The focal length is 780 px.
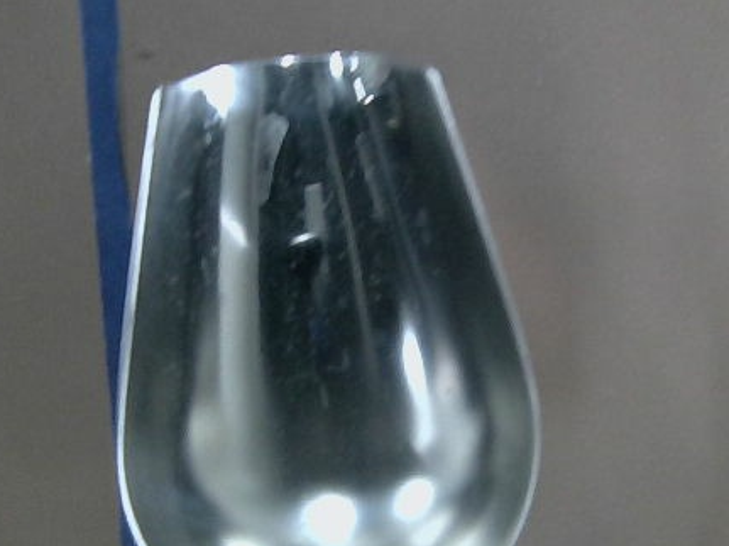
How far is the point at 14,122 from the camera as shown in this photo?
0.22 m

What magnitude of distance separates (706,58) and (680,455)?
11.7 centimetres

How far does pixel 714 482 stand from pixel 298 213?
148mm

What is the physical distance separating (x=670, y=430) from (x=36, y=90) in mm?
204

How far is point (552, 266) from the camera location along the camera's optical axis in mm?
225

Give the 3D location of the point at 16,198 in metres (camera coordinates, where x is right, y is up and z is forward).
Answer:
(-0.094, 0.020, 0.220)

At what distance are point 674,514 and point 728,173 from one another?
10.3cm

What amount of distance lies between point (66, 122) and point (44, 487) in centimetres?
10.1

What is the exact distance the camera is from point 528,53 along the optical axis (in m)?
0.22

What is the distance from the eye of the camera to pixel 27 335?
221 millimetres

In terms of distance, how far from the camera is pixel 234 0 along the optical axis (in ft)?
0.72

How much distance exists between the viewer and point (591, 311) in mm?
225

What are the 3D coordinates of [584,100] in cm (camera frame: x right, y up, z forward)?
(6.3, 4.9, 22.4)

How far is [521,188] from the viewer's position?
0.22m

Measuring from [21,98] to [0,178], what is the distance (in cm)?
2.2

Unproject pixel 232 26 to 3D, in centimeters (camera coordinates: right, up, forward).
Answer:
(-3.6, 6.7, 22.0)

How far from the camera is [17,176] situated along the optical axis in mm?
220

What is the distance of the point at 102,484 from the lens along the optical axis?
0.729ft
